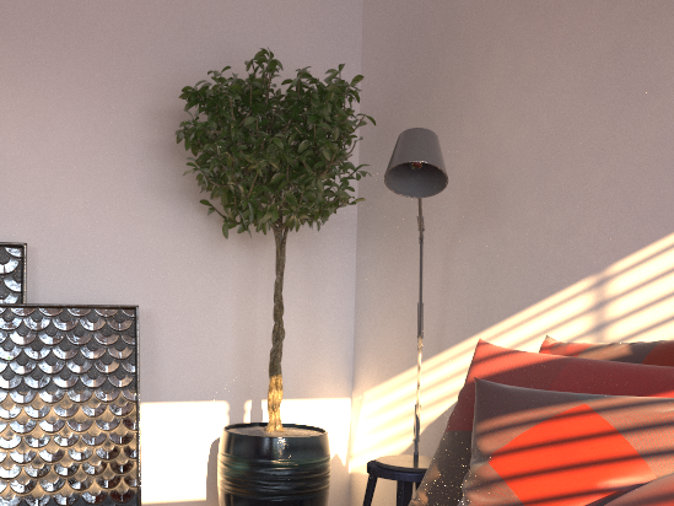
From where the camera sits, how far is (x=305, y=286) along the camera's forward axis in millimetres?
4711

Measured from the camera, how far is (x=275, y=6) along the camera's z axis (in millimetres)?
4653

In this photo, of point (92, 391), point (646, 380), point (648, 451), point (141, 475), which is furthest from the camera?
point (141, 475)

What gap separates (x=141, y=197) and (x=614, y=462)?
244cm

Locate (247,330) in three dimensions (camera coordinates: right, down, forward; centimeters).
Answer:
(-38, 33, 457)

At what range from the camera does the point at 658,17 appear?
3366 millimetres

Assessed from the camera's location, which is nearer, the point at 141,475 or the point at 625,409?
the point at 625,409

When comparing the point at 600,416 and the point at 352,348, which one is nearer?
the point at 600,416

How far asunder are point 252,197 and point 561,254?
1.13 m

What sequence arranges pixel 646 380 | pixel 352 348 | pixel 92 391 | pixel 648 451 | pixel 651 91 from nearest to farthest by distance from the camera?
pixel 648 451, pixel 646 380, pixel 651 91, pixel 92 391, pixel 352 348

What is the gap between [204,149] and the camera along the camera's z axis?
156 inches

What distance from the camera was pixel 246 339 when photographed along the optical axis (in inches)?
180

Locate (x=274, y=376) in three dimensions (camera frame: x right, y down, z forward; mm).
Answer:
(-244, 480, 4216)

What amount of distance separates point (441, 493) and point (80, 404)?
1.67m

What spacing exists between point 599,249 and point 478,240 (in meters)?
0.63

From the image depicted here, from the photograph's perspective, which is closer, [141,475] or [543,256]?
[543,256]

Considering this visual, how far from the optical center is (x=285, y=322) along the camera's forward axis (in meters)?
4.66

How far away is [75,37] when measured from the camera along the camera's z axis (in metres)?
4.21

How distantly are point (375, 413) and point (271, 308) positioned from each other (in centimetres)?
62

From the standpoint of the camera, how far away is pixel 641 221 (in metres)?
3.39

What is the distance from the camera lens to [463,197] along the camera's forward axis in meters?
4.17

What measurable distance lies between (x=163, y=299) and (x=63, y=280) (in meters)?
0.43

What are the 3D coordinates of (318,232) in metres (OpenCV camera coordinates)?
(-0.08, -0.09, 4.74)
